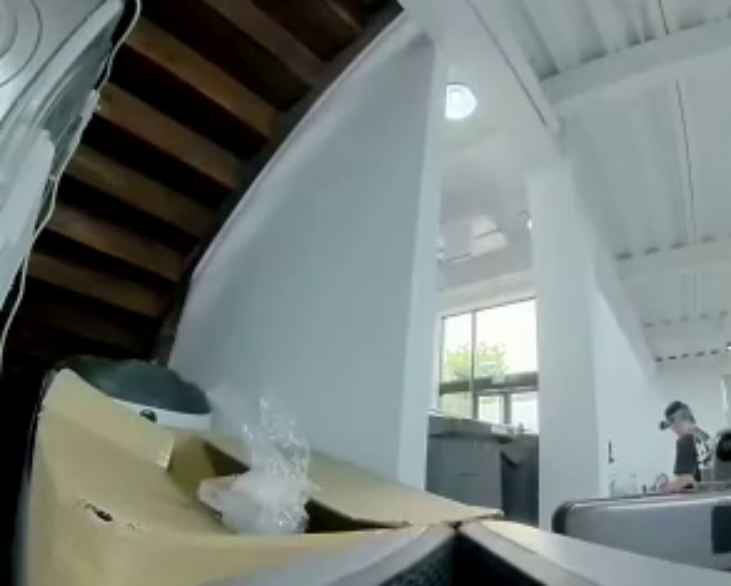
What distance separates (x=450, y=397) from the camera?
3626mm

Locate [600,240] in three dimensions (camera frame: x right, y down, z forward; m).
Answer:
(1.646, -0.420, 2.366)

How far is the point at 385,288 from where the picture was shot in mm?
975

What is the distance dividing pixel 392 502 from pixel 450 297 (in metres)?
3.193

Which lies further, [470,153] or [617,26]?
[470,153]

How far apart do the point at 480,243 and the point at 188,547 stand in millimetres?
3037

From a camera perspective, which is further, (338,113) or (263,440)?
(338,113)

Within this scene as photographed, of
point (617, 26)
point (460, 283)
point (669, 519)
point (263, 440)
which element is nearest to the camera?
point (669, 519)

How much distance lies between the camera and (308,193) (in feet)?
5.087

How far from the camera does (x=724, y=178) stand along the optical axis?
5.704 feet

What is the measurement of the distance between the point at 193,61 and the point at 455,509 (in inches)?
66.65

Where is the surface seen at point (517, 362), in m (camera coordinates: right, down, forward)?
(1.443, 0.655, 3.341)

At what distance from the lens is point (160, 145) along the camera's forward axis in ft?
4.759

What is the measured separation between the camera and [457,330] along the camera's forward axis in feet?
12.241

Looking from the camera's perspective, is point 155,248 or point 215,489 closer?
point 215,489

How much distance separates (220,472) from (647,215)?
9.683 ft

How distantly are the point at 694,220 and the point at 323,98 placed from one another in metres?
2.659

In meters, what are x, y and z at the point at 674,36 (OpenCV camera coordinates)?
(1.271, -1.204, 1.173)

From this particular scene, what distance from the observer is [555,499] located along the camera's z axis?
3.835ft

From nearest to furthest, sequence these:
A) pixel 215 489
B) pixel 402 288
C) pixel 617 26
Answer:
pixel 215 489
pixel 402 288
pixel 617 26

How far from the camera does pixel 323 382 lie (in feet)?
3.311

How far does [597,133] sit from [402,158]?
1410 millimetres

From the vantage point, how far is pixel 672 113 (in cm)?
152.6
